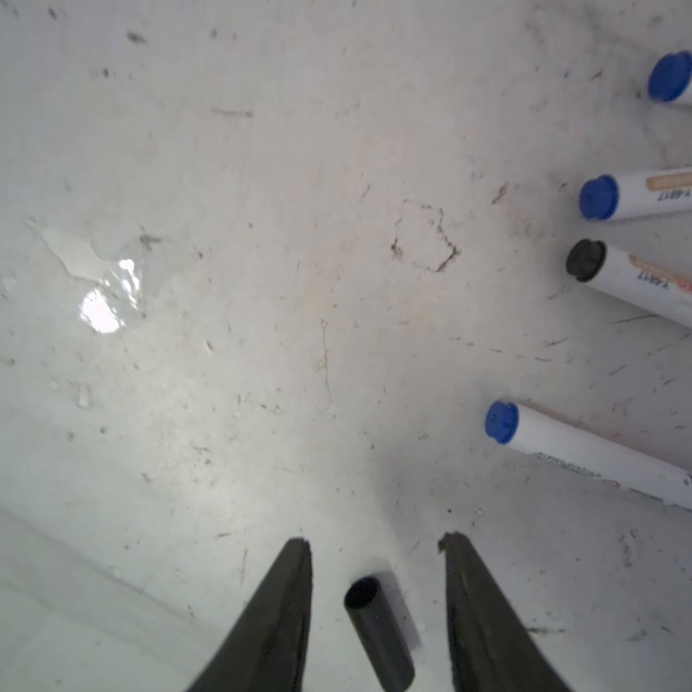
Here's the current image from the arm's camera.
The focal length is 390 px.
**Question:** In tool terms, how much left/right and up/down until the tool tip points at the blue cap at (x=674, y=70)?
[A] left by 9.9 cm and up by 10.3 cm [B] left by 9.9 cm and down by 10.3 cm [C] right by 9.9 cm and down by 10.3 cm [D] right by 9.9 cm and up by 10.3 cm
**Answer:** D

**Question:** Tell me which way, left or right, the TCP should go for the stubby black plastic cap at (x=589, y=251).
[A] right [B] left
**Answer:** A

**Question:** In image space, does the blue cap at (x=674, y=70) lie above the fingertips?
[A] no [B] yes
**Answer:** B

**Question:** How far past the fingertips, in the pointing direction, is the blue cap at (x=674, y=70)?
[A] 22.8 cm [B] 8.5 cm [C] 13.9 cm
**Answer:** B

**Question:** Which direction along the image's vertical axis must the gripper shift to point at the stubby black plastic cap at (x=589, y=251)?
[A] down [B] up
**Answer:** B

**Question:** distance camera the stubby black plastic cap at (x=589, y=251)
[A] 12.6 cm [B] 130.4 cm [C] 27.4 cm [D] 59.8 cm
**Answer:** A

